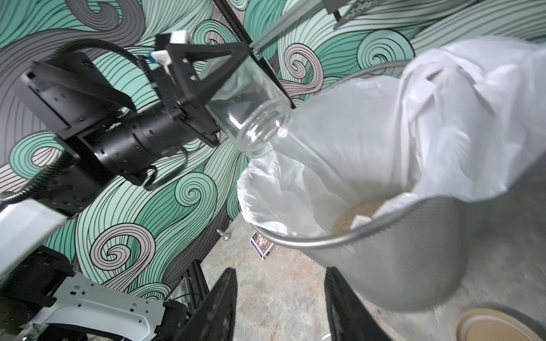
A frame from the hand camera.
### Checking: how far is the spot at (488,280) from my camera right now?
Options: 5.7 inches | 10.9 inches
10.9 inches

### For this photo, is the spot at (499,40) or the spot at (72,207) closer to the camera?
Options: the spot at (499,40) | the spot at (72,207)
the spot at (499,40)

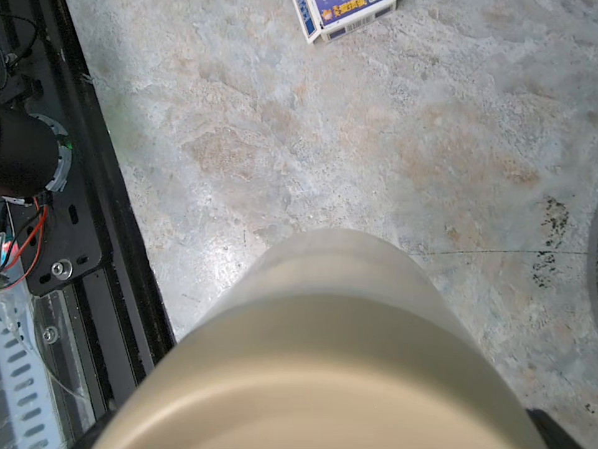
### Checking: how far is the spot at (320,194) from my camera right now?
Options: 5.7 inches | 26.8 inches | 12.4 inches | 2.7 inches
12.4 inches

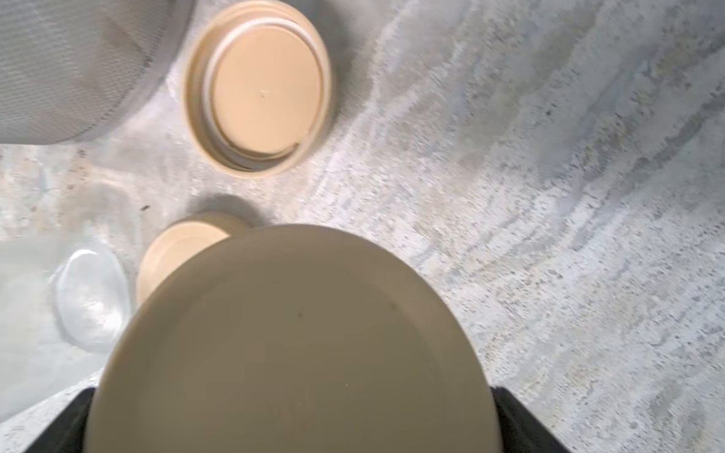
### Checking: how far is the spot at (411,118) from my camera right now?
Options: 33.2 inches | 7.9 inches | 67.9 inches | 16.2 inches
7.9 inches

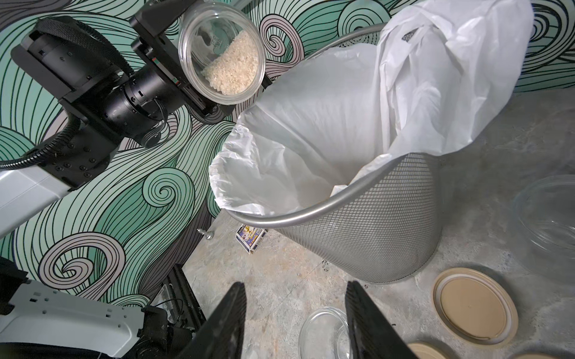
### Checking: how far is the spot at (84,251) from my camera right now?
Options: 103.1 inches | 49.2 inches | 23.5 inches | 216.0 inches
23.5 inches

